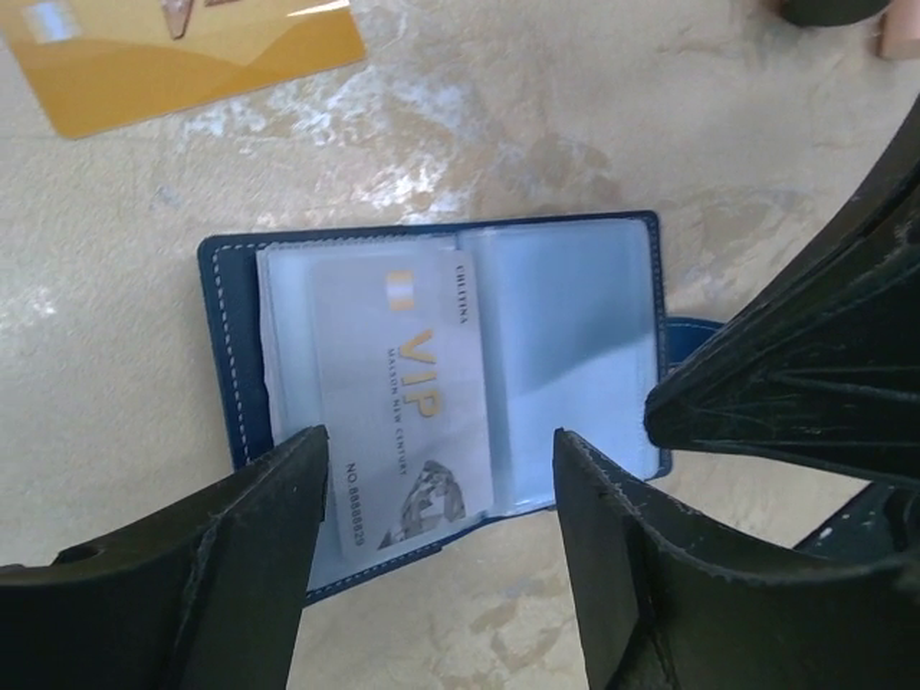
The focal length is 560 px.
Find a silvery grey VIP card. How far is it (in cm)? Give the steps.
Location: (394, 316)
Edge pixels: (390, 256), (416, 541)
Apparent span = sqrt((416 - 390)**2 + (541 - 256)**2) = 286 px
True span ~ 8.7 cm
Depth = focal length * true span / apparent span = 560 * 8.7 / 286 = 17.0 cm
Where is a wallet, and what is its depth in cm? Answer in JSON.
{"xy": [580, 341], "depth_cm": 19.4}
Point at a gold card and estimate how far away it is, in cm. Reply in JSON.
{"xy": [107, 63], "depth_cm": 14.1}
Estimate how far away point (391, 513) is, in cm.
16.6
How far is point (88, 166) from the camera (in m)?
0.141
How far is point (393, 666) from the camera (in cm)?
18.8
